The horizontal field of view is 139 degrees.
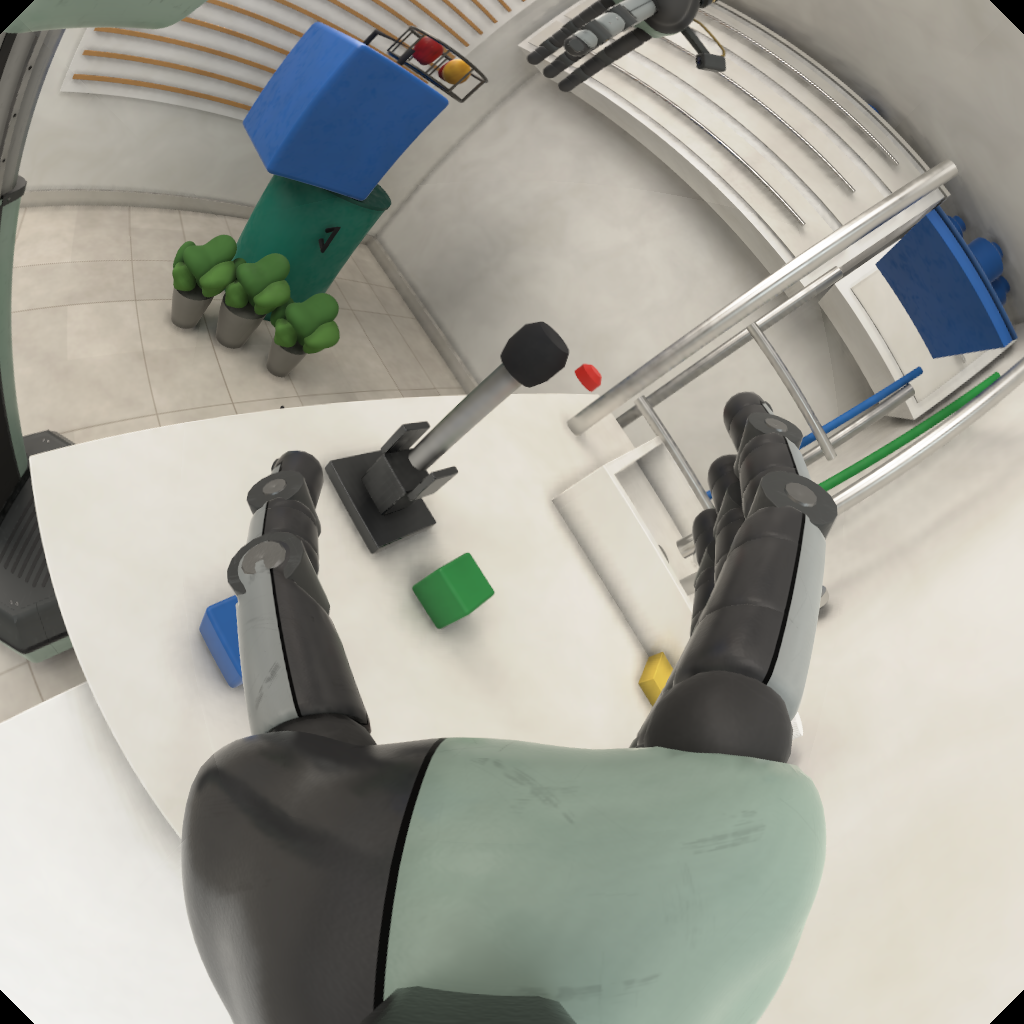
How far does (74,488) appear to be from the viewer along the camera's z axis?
7.49 inches

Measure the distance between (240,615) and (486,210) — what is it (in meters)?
2.951

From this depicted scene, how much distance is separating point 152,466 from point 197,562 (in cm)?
9.1

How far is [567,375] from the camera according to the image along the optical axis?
2.332 meters

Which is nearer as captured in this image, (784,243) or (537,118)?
(784,243)

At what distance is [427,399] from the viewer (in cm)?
58.1

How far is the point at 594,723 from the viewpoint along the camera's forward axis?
1.607 feet

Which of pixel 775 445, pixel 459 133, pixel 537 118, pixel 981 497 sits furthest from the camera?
pixel 459 133

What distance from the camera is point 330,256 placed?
4.945 ft

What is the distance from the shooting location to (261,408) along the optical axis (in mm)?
1419

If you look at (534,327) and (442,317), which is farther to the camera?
(442,317)

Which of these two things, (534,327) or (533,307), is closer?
(534,327)

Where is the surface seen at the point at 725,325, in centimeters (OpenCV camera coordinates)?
(42.8, -37.3, 71.4)

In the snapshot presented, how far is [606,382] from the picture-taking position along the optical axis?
7.333 feet

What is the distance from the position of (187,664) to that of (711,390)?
7.493 feet

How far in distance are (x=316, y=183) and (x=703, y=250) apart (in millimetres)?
1858

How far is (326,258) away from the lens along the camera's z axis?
150.2cm

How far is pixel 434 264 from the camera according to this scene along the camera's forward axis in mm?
2542

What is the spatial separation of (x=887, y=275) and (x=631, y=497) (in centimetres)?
112.5

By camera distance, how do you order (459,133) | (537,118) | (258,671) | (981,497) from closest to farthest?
(258,671) < (981,497) < (537,118) < (459,133)

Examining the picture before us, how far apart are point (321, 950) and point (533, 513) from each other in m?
0.621

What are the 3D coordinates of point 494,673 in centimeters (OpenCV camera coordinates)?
(-1.8, 16.9, 42.0)

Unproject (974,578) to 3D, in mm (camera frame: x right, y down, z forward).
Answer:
(813, 117, 411)
